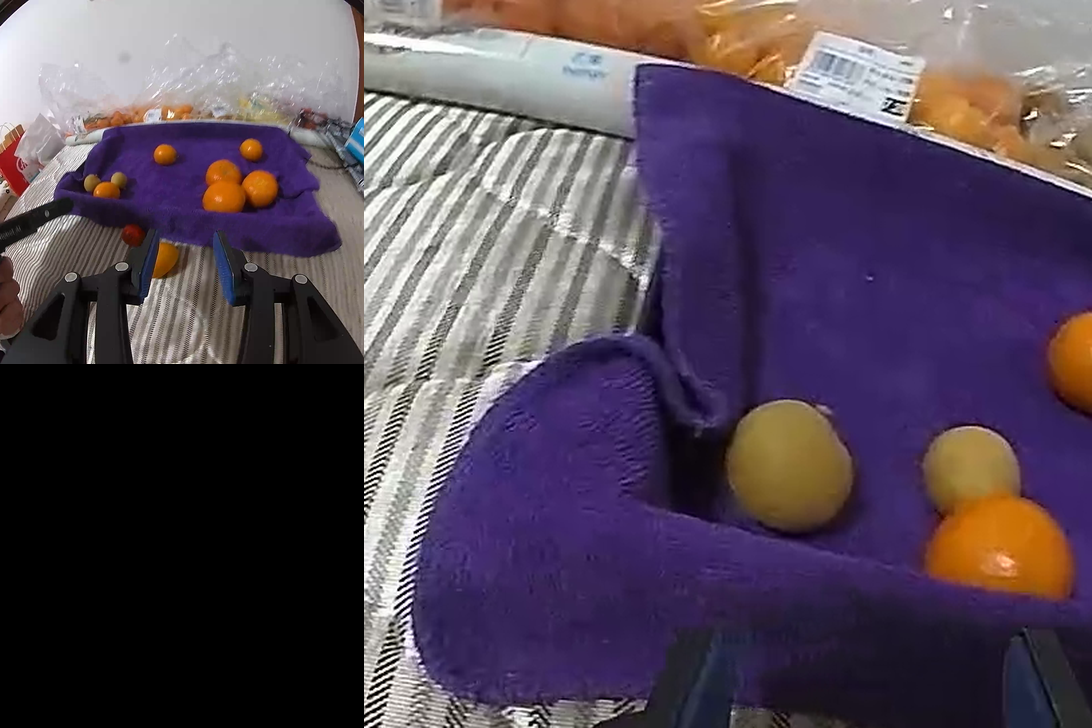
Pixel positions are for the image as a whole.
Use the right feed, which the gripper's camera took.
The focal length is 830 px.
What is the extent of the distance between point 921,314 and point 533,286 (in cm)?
12.2

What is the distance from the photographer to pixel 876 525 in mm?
190

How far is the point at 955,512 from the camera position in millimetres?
165

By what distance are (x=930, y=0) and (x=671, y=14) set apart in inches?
4.85

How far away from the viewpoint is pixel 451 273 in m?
0.234

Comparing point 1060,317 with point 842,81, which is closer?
point 1060,317

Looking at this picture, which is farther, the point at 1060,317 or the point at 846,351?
the point at 1060,317

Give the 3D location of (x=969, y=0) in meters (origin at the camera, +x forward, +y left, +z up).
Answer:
(0.361, -0.110, 0.179)

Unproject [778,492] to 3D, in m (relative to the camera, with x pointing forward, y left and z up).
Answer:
(0.169, -0.010, -0.027)

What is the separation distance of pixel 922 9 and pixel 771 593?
12.57 inches

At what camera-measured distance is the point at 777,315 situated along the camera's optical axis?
0.244 metres

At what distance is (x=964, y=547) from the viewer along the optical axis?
0.156 meters

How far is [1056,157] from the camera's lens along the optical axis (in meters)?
0.351

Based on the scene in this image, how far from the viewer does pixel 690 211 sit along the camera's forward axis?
0.215 metres

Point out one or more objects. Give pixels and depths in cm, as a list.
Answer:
- towel (946, 263): 28.7 cm

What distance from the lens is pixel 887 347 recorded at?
0.245 m

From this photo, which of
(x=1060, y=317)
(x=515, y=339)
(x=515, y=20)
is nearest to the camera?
(x=515, y=339)

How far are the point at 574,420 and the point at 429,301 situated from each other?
98mm
